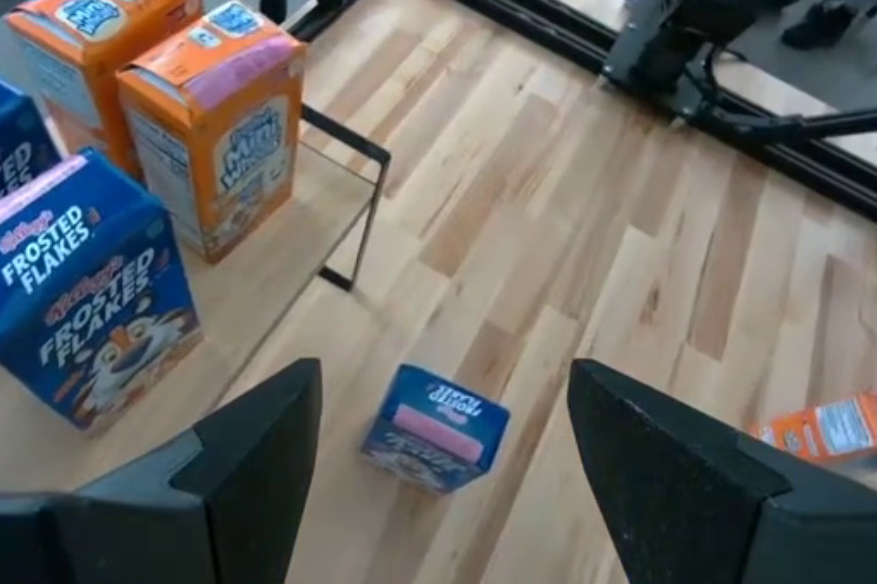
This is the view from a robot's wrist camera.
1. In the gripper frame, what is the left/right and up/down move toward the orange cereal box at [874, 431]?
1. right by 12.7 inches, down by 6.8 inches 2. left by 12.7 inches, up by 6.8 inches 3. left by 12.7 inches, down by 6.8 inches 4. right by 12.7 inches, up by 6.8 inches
1
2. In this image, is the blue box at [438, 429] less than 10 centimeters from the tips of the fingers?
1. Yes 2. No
2
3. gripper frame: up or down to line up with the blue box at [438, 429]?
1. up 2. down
2
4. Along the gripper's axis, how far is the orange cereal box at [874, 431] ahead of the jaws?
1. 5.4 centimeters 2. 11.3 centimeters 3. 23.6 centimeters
3
